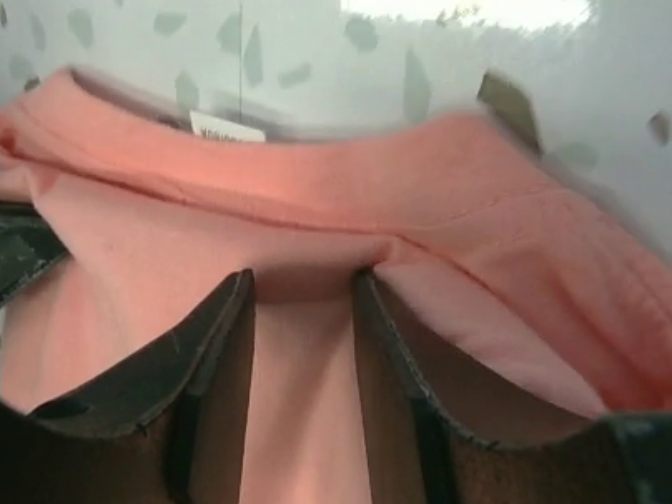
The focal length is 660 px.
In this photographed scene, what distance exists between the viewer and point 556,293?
120mm

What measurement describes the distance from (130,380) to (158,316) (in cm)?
9.5

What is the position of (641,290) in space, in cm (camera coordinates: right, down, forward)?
(5.1, 0.6, 11.3)

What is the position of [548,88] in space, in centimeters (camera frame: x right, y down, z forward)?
(3.8, -3.0, 11.8)

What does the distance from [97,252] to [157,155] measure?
34 mm

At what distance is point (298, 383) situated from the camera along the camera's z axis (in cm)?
16.0

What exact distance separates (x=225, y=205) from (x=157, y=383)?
9.0cm

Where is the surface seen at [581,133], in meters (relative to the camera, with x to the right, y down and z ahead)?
(0.044, -0.021, 0.117)

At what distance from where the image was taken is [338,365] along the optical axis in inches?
6.28

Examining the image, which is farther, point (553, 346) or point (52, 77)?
point (52, 77)

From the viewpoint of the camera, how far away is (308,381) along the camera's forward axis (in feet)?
0.53

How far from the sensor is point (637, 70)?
10.8cm

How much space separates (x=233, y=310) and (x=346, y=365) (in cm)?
5.2

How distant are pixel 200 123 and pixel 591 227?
0.351ft

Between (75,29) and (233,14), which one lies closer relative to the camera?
(233,14)

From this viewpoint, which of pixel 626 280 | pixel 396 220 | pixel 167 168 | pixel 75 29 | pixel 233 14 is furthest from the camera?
pixel 75 29

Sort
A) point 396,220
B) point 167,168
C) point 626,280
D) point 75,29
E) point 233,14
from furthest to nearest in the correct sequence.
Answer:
point 75,29, point 167,168, point 233,14, point 396,220, point 626,280

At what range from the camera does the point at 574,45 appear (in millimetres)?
113

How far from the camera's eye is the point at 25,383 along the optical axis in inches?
9.61

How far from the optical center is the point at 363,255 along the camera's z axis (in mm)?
142

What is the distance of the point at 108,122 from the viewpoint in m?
0.19

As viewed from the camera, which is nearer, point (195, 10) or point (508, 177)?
point (508, 177)

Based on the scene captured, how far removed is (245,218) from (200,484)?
3.79 inches
